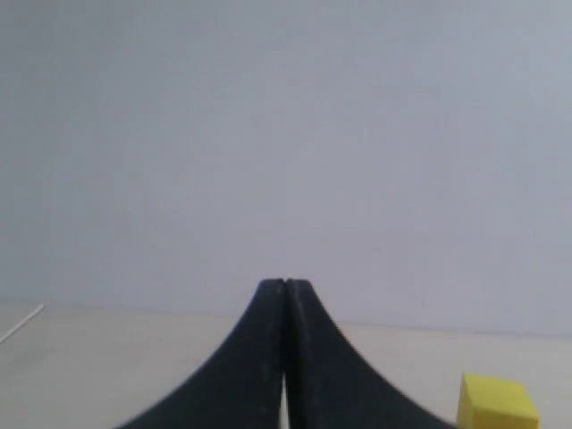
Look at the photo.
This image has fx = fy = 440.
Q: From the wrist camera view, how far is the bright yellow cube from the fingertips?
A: Roughly 41.6 centimetres.
